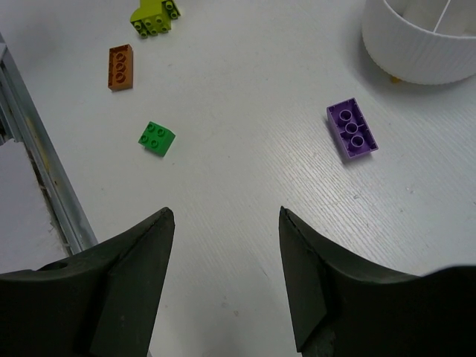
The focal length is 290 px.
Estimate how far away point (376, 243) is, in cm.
30.0
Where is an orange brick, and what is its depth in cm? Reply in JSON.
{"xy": [121, 68], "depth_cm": 40.5}
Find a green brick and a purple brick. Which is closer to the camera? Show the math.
Green brick: at (158, 137), depth: about 36.2 cm
Purple brick: at (347, 123), depth: about 31.8 cm
Compare the depths: 31.8 < 36.2
Closer to the camera: purple brick
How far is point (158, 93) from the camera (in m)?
0.398
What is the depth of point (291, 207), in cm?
32.7
